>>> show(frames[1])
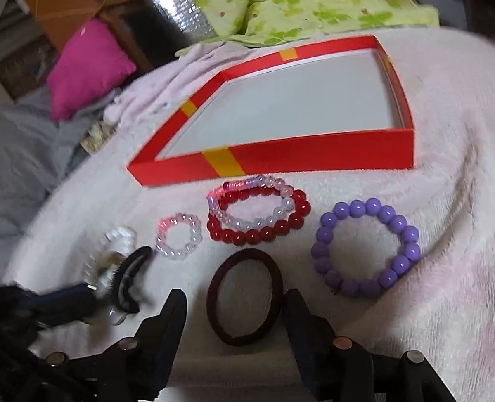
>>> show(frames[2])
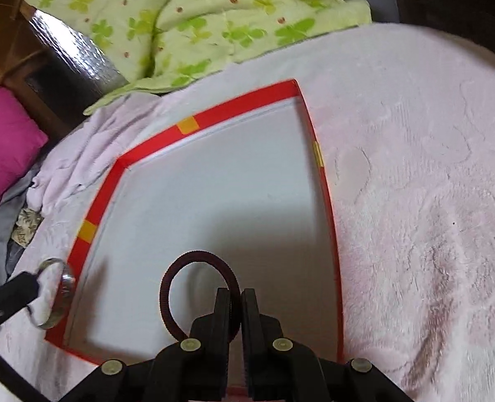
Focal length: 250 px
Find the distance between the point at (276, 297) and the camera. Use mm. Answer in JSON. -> {"estimate_mm": 140}
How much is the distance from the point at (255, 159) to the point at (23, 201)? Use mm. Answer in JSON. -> {"estimate_mm": 750}
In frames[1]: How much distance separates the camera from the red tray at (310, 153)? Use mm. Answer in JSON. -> {"estimate_mm": 163}
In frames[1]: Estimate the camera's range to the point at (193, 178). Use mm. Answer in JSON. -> {"estimate_mm": 222}
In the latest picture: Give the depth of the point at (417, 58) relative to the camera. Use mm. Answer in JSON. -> {"estimate_mm": 251}
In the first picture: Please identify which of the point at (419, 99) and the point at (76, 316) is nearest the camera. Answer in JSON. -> {"estimate": "point at (76, 316)"}
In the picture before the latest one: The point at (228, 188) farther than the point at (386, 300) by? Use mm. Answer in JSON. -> {"estimate_mm": 88}
